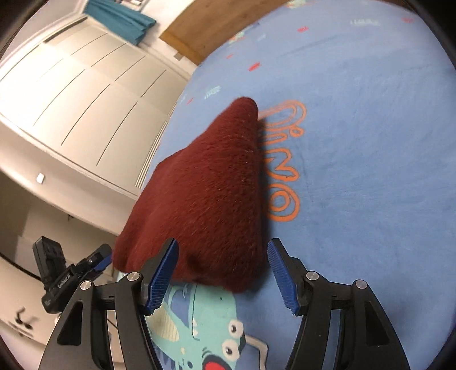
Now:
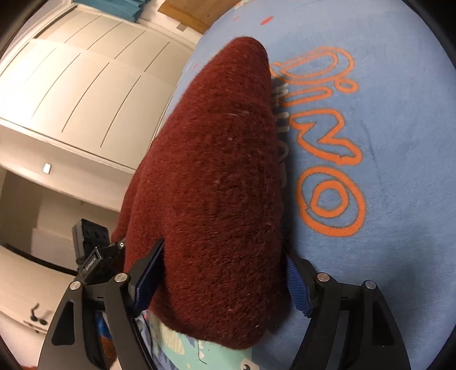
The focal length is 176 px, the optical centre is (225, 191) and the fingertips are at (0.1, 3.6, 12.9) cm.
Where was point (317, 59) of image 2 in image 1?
[283, 110]
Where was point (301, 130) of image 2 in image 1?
[266, 162]
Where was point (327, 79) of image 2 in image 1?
[286, 127]
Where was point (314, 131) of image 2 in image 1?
[273, 163]
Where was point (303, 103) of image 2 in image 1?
[269, 144]
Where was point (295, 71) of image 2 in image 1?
[267, 120]
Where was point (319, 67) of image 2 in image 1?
[283, 117]
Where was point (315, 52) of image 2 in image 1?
[283, 104]
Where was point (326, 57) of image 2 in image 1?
[289, 109]
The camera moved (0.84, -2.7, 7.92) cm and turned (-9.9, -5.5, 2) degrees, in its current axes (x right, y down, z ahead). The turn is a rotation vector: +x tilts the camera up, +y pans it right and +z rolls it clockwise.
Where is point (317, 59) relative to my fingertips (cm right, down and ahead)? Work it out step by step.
In image 1: (283, 110)
Lens distortion: too large to triangulate
Estimated depth ≈ 12.5 cm
Right of the camera ≈ 9.6 cm
Down from the camera ≈ -13.8 cm
Offset = (right, down, depth) - fingertips = (9.6, -13.8, 12.5) - (0.1, 3.6, 12.9) = (9.5, -17.4, -0.4) cm
Between the fingers? no
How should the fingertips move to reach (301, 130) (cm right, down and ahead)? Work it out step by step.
In image 1: (266, 162)
Lens distortion: too large to triangulate
Estimated depth ≈ 12.6 cm
Right of the camera ≈ 6.1 cm
Down from the camera ≈ -4.9 cm
Offset = (right, down, depth) - fingertips = (6.1, -4.9, 12.6) - (0.1, 3.6, 12.9) = (6.0, -8.5, -0.3) cm
Between the fingers? no
